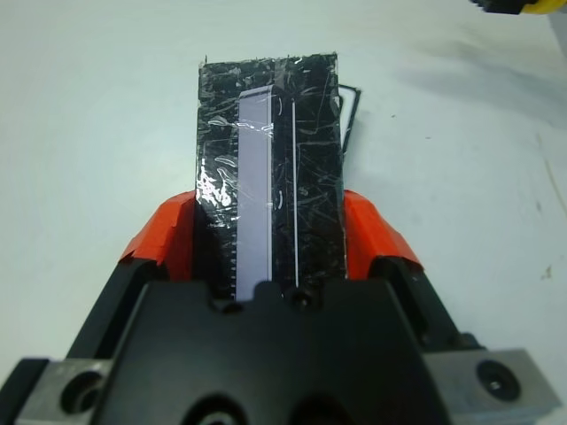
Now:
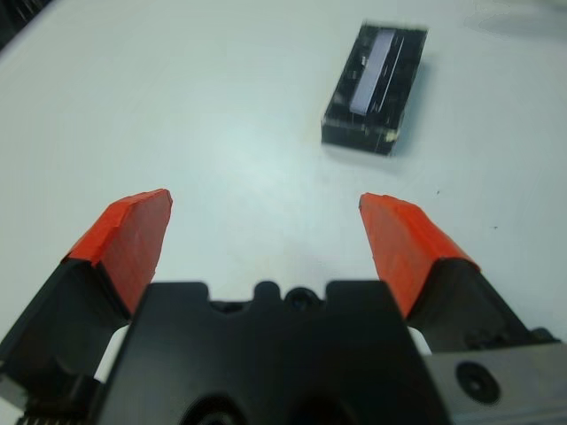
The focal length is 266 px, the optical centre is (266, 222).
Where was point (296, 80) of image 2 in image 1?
hidden
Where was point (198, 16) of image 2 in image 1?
[113, 24]
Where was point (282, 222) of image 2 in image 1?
hidden
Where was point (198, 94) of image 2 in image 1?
[99, 116]
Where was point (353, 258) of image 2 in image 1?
hidden
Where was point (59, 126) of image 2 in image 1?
out of view
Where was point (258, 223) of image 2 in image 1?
hidden
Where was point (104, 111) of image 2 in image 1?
out of view
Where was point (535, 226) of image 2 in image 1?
[490, 307]
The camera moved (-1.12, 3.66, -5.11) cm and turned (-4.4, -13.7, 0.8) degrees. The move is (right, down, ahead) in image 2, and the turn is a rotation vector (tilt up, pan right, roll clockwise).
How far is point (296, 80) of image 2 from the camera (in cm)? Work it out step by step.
Match in image 1: hidden, so can't triangulate
Depth ≈ 28.0 cm
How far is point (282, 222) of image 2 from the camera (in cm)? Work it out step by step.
Match in image 1: hidden, so can't triangulate
Depth ≈ 21.9 cm
